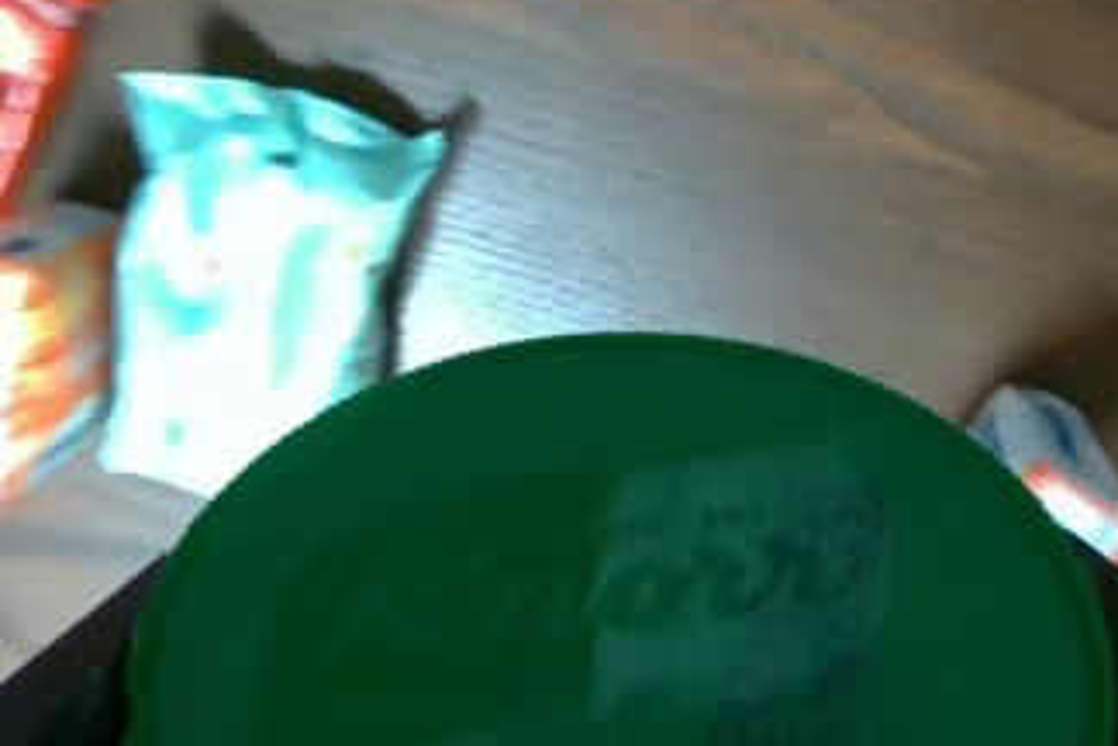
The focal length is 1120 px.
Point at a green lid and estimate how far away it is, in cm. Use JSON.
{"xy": [626, 602], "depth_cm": 7.5}
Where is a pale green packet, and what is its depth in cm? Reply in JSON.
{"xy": [281, 188], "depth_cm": 28.3}
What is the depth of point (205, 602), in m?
0.08
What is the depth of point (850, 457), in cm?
8.4
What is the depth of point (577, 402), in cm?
8.9
